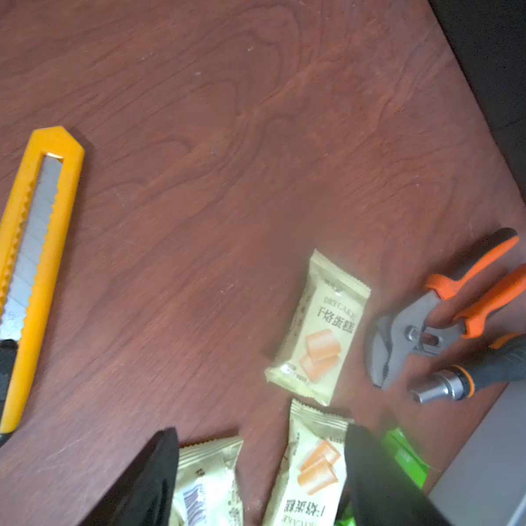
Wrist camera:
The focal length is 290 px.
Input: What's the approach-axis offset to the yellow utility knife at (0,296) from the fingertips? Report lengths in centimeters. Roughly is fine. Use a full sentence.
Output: The forward offset of the yellow utility knife at (0,296) from the gripper's fingertips along the tool axis is 5 cm.
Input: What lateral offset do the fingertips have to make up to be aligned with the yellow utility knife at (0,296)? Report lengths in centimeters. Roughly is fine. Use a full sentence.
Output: The lateral offset of the yellow utility knife at (0,296) from the gripper fingertips is 12 cm left.
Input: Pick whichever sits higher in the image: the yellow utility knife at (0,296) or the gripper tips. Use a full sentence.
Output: The yellow utility knife at (0,296) is higher in the image.
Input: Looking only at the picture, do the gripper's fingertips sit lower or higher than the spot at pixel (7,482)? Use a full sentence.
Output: The gripper's fingertips are higher in the picture.
